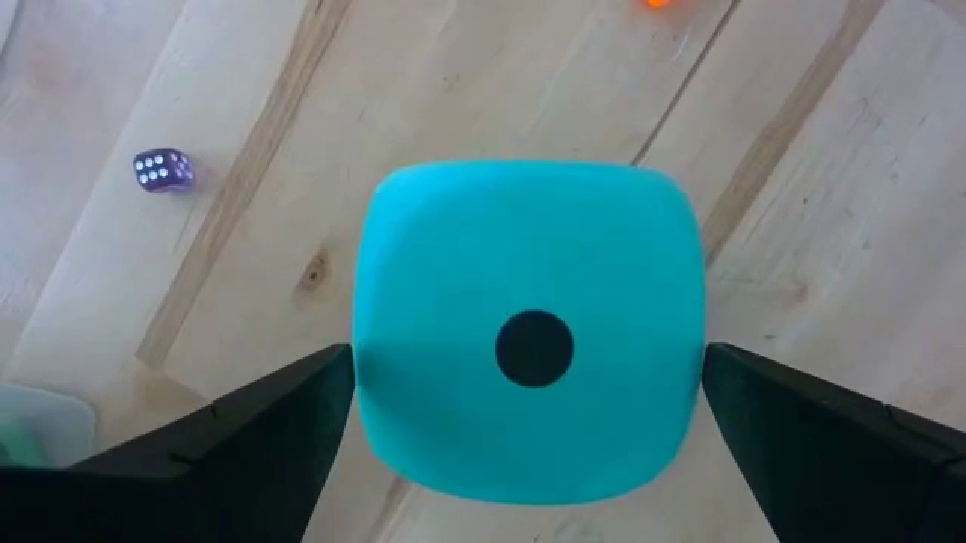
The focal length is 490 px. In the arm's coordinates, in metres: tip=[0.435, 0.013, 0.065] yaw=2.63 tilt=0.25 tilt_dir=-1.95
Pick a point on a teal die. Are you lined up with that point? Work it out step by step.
Teal die: pixel (529, 311)
Where the gripper would land: (532, 360)
Gap right in the image ≈ -0.001 m
Gap up in the image ≈ 0.011 m
Image right, in the arm's axes = (cos(yaw), sin(yaw)) = (cos(2.63), sin(2.63)) = (-0.872, 0.490)
Image up, in the arm's axes = (-sin(yaw), cos(yaw)) = (-0.490, -0.872)
Move = gap right * image right + gap up * image up = -0.001 * (-0.872, 0.490) + 0.011 * (-0.490, -0.872) = (-0.005, -0.010) m
Target = tip + move = (0.435, 0.013) + (-0.005, -0.010) = (0.430, 0.003) m
Length of the move = sqrt((-0.005)^2 + (-0.010)^2) = 0.011 m
Lined up (within 0.02 m)? 0.011 < 0.02, so yes
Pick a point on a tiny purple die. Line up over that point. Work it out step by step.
Tiny purple die: pixel (162, 165)
Where the gripper would land: (532, 360)
Gap right in the image ≈ -0.128 m
Gap up in the image ≈ 0.052 m
Image right, in the arm's axes = (cos(yaw), sin(yaw)) = (cos(2.63), sin(2.63)) = (-0.872, 0.490)
Image up, in the arm's axes = (-sin(yaw), cos(yaw)) = (-0.490, -0.872)
Move = gap right * image right + gap up * image up = -0.128 * (-0.872, 0.490) + 0.052 * (-0.490, -0.872) = (0.086, -0.108) m
Target = tip + move = (0.435, 0.013) + (0.086, -0.108) = (0.521, -0.095) m
Length of the move = sqrt(0.086^2 + (-0.108)^2) = 0.138 m
Lined up before moving (within 0.02 m)? 0.138 >= 0.02, so no
